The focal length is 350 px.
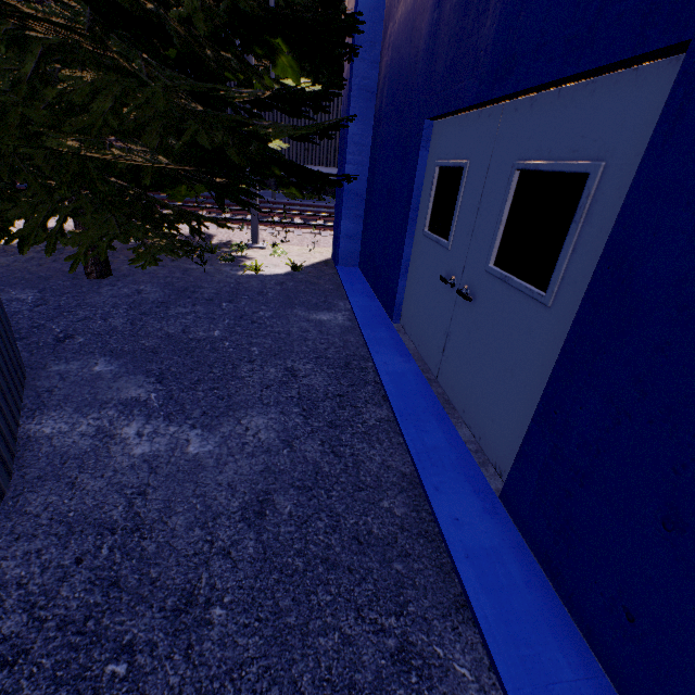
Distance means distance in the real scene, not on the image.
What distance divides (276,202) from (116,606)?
16.0 m

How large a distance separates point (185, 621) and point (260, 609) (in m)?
0.35

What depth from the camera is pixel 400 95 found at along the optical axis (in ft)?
15.8

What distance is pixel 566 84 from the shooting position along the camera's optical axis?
79.7 inches

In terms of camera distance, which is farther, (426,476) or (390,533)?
(426,476)

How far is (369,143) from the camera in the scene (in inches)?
259

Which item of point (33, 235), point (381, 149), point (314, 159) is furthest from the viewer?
point (314, 159)

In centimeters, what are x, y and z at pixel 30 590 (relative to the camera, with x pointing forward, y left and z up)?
(174, 159, -122)

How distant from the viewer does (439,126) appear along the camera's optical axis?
3.78m

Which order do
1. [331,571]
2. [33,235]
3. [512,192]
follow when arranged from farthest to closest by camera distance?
[33,235]
[512,192]
[331,571]

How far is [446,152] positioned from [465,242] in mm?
1130

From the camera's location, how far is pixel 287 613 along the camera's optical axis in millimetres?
1754

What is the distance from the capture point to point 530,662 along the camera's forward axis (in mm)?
1623

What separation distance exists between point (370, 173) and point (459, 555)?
6.39m

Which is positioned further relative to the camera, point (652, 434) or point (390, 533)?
point (390, 533)

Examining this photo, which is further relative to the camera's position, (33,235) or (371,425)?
(33,235)

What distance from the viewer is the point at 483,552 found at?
2.08 m

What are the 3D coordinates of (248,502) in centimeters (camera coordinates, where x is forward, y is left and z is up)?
(229, 66, -102)

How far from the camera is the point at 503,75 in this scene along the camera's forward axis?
245 cm

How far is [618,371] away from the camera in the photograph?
1.56 meters

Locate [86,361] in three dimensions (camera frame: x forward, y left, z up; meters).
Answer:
(3.58, 2.69, -0.14)

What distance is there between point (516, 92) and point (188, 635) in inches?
144

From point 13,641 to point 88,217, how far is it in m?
4.81
